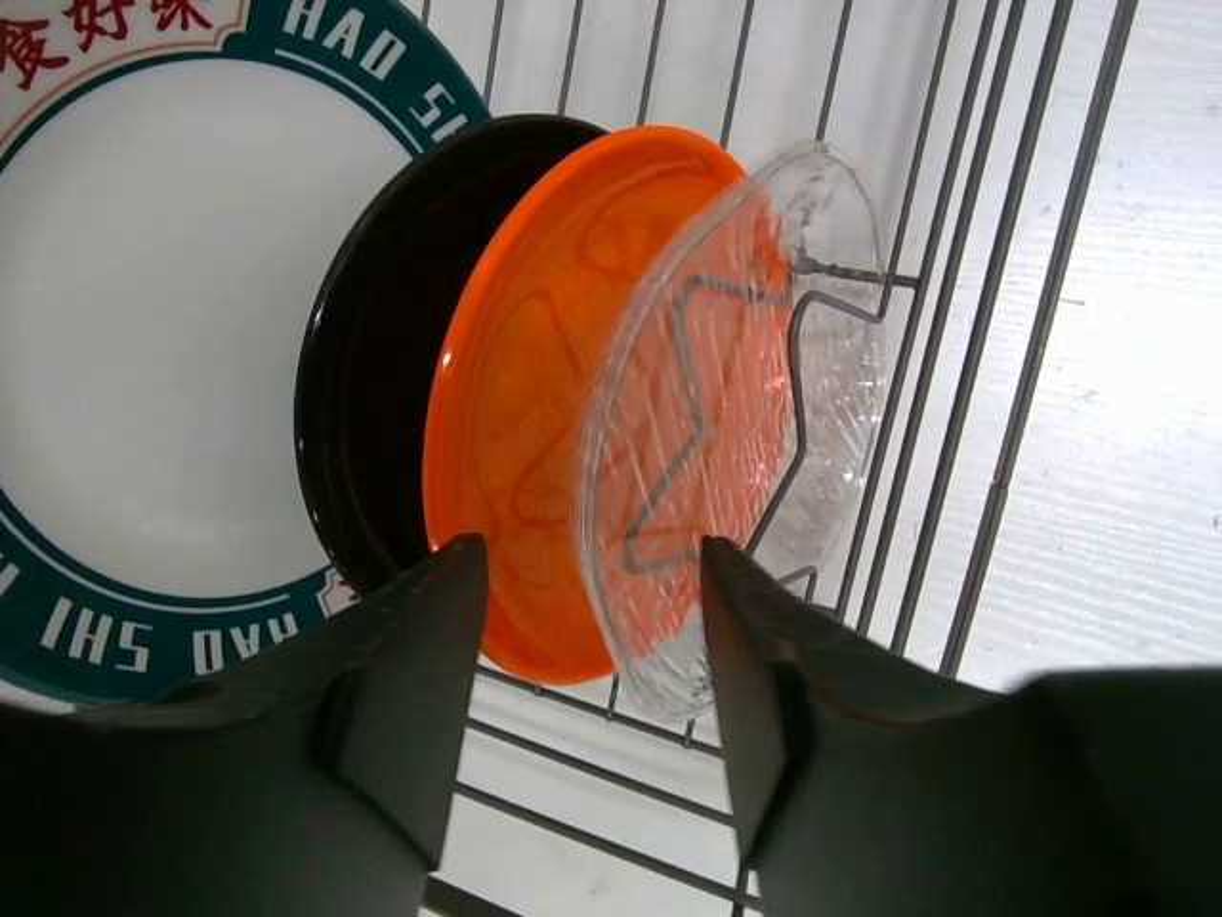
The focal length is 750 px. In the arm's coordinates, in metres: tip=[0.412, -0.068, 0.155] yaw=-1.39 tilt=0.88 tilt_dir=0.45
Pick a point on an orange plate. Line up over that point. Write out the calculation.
Orange plate: pixel (562, 266)
Where the gripper would land: (714, 493)
Gap right in the picture ≈ -0.014 m
Gap up in the picture ≈ 0.062 m
Picture right, in the arm's axes = (cos(yaw), sin(yaw)) = (cos(-1.39), sin(-1.39)) = (0.180, -0.984)
Picture up, in the arm's axes = (-sin(yaw), cos(yaw)) = (0.984, 0.180)
Move = gap right · picture right + gap up · picture up = -0.014 · (0.180, -0.984) + 0.062 · (0.984, 0.180) = (0.058, 0.025) m
Target = tip + move = (0.412, -0.068) + (0.058, 0.025) = (0.470, -0.043) m
Length of the move = √(0.058² + 0.025²) = 0.063 m
Lined up to begin with (within 0.02 m)? 0.063 ≥ 0.02, so no
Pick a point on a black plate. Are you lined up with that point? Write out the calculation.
Black plate: pixel (405, 262)
Where the gripper would land: (714, 493)
Gap right in the picture ≈ -0.047 m
Gap up in the picture ≈ 0.062 m
Picture right, in the arm's axes = (cos(yaw), sin(yaw)) = (cos(-1.39), sin(-1.39)) = (0.180, -0.984)
Picture up, in the arm's axes = (-sin(yaw), cos(yaw)) = (0.984, 0.180)
Move = gap right · picture right + gap up · picture up = -0.047 · (0.180, -0.984) + 0.062 · (0.984, 0.180) = (0.053, 0.057) m
Target = tip + move = (0.412, -0.068) + (0.053, 0.057) = (0.465, -0.011) m
Length of the move = √(0.053² + 0.057²) = 0.078 m
Lined up (within 0.02 m)? 0.078 ≥ 0.02, so no
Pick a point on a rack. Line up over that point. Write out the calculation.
Rack: pixel (995, 56)
Where the gripper would land: (714, 493)
Gap right in the picture ≈ 0.093 m
Gap up in the picture ≈ 0.142 m
Picture right, in the arm's axes = (cos(yaw), sin(yaw)) = (cos(-1.39), sin(-1.39)) = (0.180, -0.984)
Picture up, in the arm's axes = (-sin(yaw), cos(yaw)) = (0.984, 0.180)
Move = gap right · picture right + gap up · picture up = 0.093 · (0.180, -0.984) + 0.142 · (0.984, 0.180) = (0.156, -0.066) m
Target = tip + move = (0.412, -0.068) + (0.156, -0.066) = (0.568, -0.134) m
Length of the move = √(0.156² + (-0.066)²) = 0.169 m
Lined up to begin with (within 0.02 m)? 0.169 ≥ 0.02, so no
